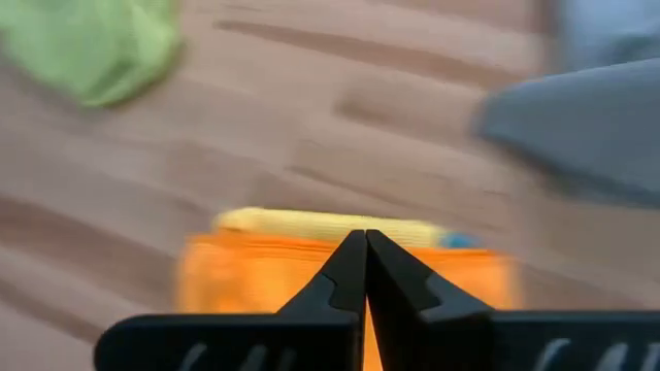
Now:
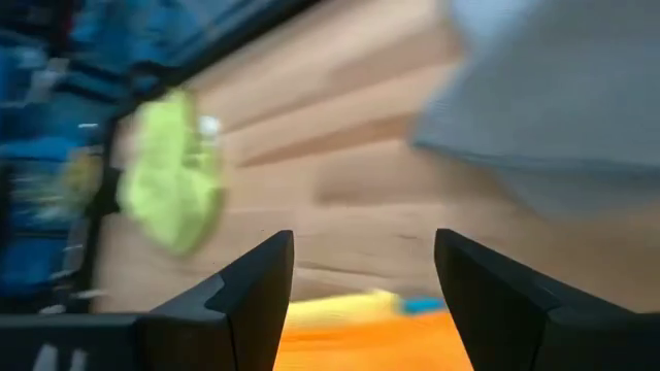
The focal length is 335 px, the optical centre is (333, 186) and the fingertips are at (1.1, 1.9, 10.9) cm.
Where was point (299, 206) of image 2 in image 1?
[311, 108]
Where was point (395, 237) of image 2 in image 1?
[429, 175]
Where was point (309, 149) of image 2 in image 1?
[340, 49]
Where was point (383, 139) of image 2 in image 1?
[438, 78]
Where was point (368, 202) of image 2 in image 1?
[409, 134]
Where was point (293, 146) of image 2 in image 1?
[316, 34]
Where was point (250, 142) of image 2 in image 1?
[244, 3]
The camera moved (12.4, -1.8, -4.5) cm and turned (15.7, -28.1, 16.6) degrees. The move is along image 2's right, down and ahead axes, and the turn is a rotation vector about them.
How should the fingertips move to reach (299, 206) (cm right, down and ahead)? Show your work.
Match in image 1: (311, 108)
Lens distortion: small
With the camera's turn undone = (311, 108) rotated by (-15.7, 28.1, -16.6) degrees = (472, 184)
Shift in x = 472 - 299 = 173 px
Pixels from centre = 472 - 333 = 139 px
Depth = (focal length × move right - pixels from centre × move ahead) / shift = (335 × 12.4 - 139 × (-4.5)) / 173 = (4154 - (-625.5)) / 173 = 4779.5 / 173 = 27.6 cm
Right of the camera = (x - centre x) × depth / focal length = (299 - 333) × 27.6 / 335 = -2.8 cm
Down from the camera = (y - centre y) × depth / focal length = (206 - 186) × 27.6 / 335 = 1.6 cm
Offset = (right, down, depth) - fingertips = (-2.8, 1.6, 27.6) - (1.1, 1.9, 10.9) = (-3.9, -0.3, 16.7) cm
Would closing now pinch that exact spot? no
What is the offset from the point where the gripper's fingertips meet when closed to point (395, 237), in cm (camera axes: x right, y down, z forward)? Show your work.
Match in image 1: (429, 175)
Lens distortion: small
With the camera's turn undone = (429, 175) rotated by (-15.7, 28.1, -16.6) degrees = (665, 214)
Shift in x = 665 - 395 = 270 px
Pixels from centre = 665 - 333 = 332 px
Depth = (focal length × move right - pixels from centre × move ahead) / shift = (335 × 12.4 - 332 × (-4.5)) / 270 = (4154 - (-1494)) / 270 = 5648 / 270 = 20.9 cm
Right of the camera = (x - centre x) × depth / focal length = (395 - 333) × 20.9 / 335 = 3.9 cm
Down from the camera = (y - centre y) × depth / focal length = (237 - 186) × 20.9 / 335 = 3.2 cm
Offset = (right, down, depth) - fingertips = (3.9, 3.2, 20.9) - (1.1, 1.9, 10.9) = (2.8, 1.3, 10.0) cm
Would closing now pinch that exact spot? no
